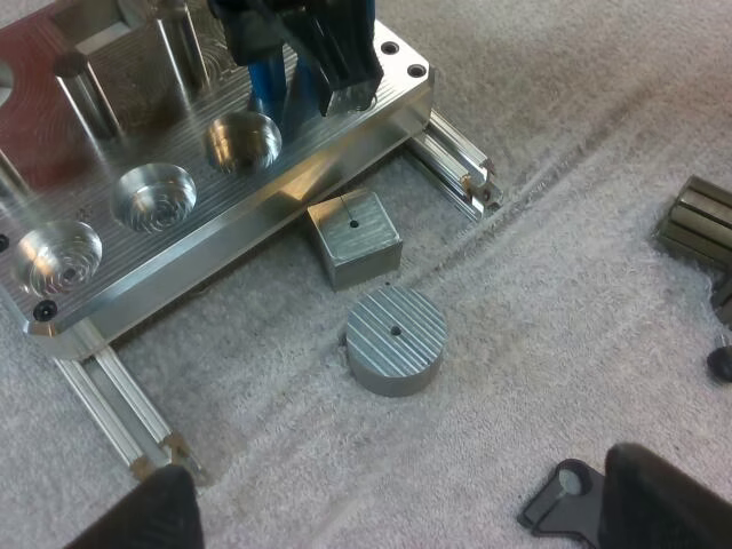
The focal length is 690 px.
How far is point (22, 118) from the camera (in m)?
0.360
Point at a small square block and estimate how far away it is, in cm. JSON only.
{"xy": [356, 239], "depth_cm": 36.4}
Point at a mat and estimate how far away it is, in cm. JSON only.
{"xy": [572, 287], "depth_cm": 38.6}
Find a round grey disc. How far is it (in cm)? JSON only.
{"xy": [397, 339], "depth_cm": 34.0}
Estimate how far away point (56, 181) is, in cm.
34.3
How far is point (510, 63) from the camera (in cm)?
46.1
